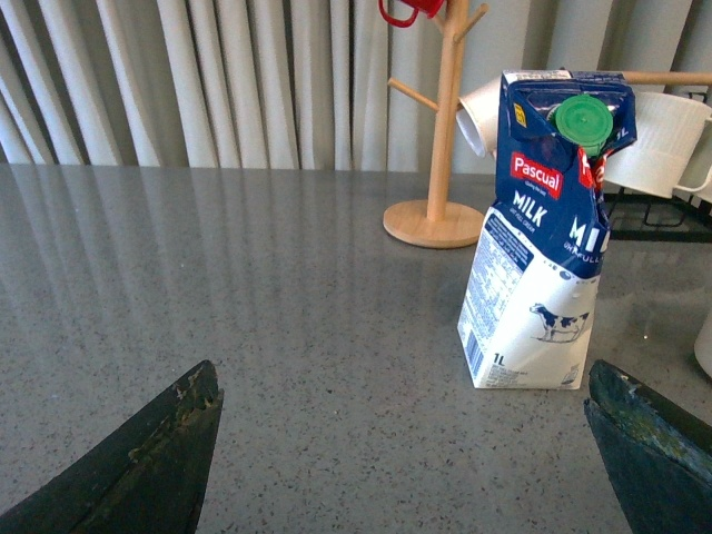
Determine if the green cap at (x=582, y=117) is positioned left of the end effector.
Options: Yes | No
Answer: No
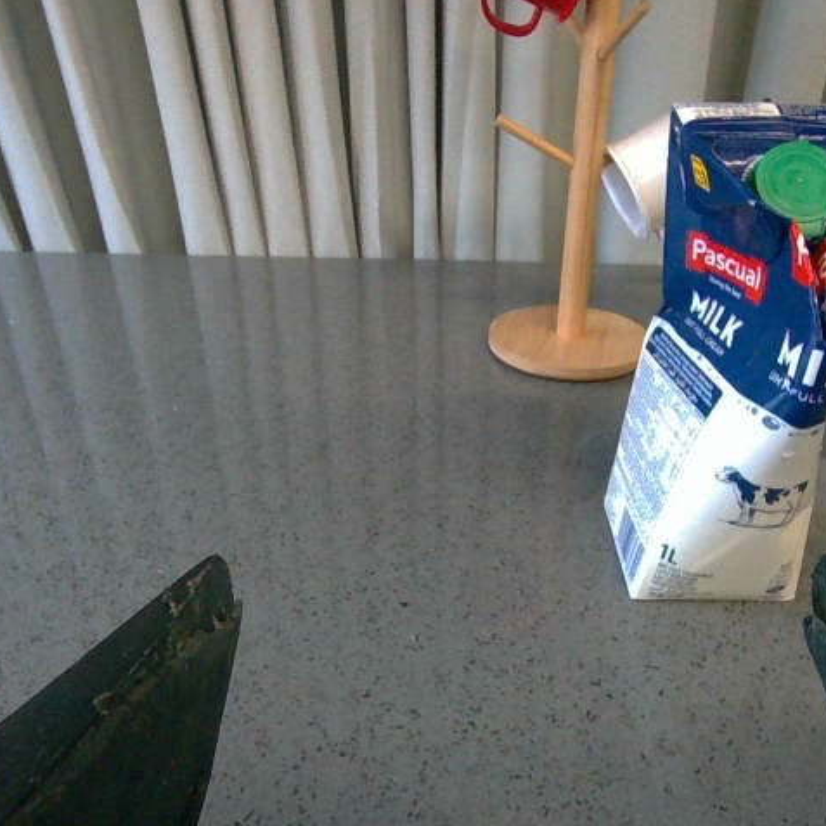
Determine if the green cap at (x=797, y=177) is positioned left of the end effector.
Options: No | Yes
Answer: No
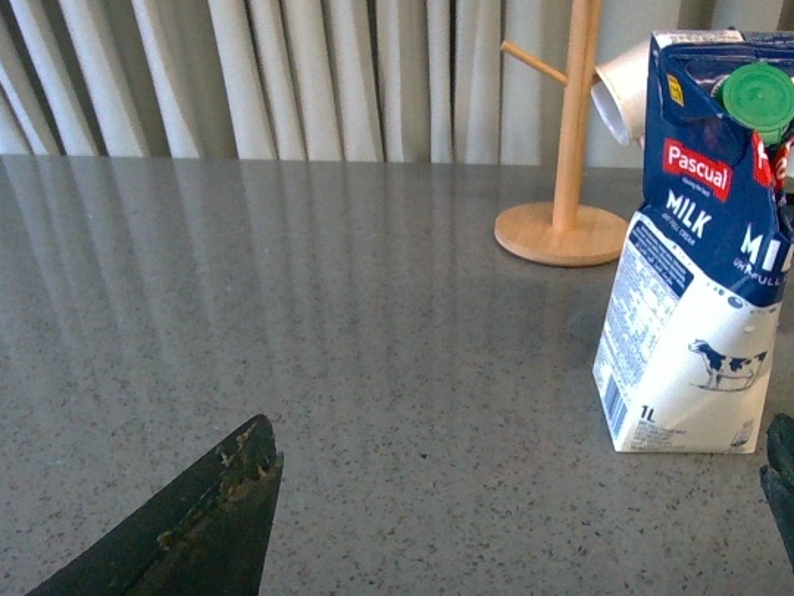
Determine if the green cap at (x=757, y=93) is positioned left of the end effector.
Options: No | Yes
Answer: No
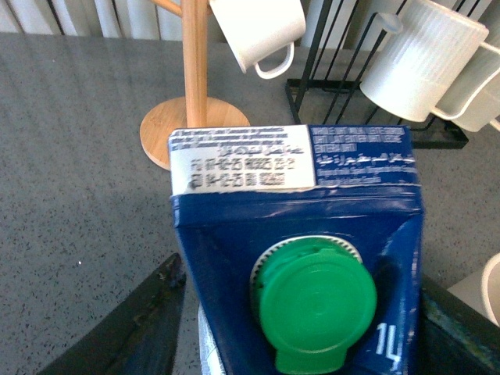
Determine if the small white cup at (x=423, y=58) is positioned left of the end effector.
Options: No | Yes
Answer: No
